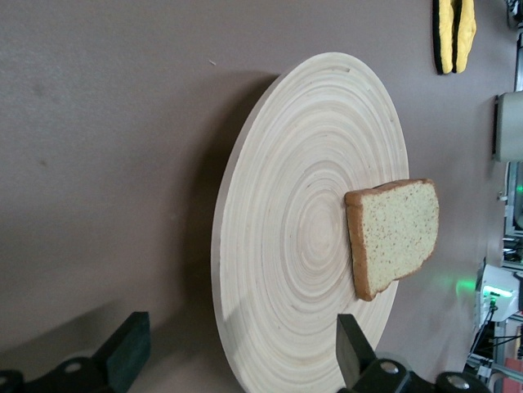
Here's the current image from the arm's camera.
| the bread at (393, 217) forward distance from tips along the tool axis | 7.0 inches |
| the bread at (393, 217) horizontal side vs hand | right |
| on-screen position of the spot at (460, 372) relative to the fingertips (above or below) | below |
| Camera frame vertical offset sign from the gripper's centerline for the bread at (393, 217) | up |
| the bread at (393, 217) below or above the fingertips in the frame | above |
